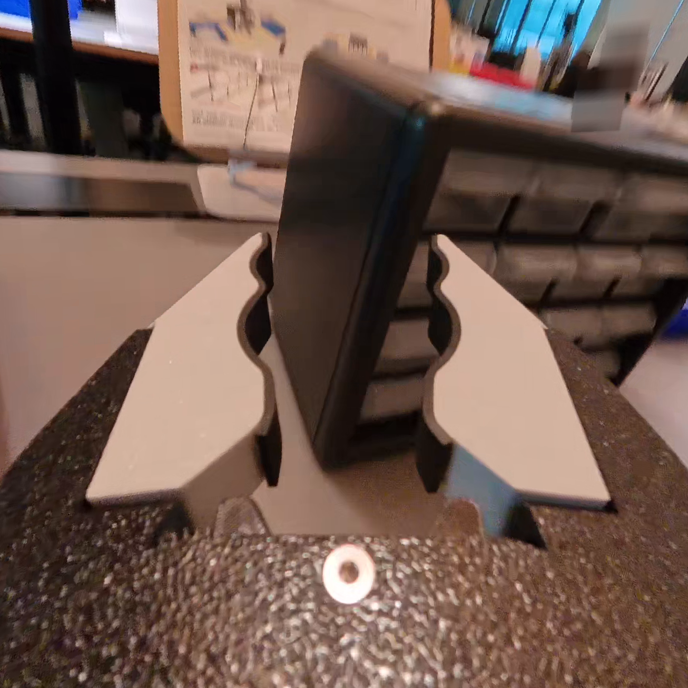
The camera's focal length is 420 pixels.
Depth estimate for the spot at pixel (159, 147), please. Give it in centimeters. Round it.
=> Approx. 195 centimeters
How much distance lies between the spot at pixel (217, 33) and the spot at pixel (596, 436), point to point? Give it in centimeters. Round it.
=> Approx. 47 centimeters
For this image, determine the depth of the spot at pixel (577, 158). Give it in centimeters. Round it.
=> Approx. 17 centimeters
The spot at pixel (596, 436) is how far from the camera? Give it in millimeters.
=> Approx. 73 millimeters
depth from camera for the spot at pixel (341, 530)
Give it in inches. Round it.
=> Approx. 10 inches
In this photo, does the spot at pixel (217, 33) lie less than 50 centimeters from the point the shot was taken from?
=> Yes
